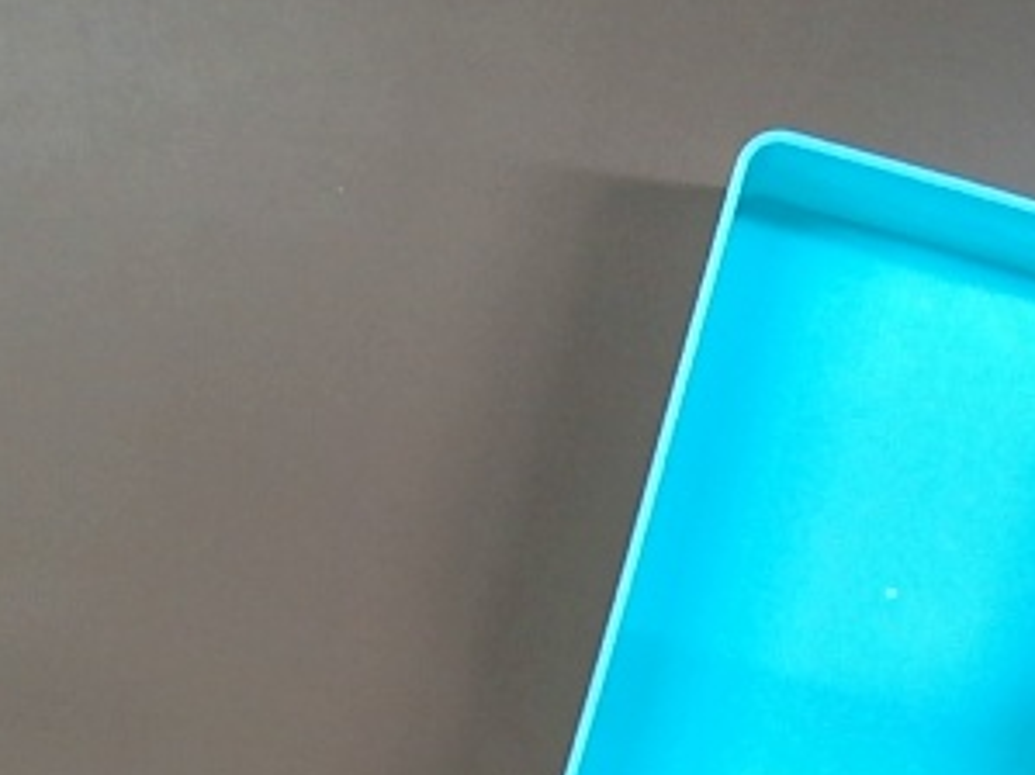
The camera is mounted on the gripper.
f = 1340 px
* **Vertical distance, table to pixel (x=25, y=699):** 0 cm
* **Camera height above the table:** 58 cm
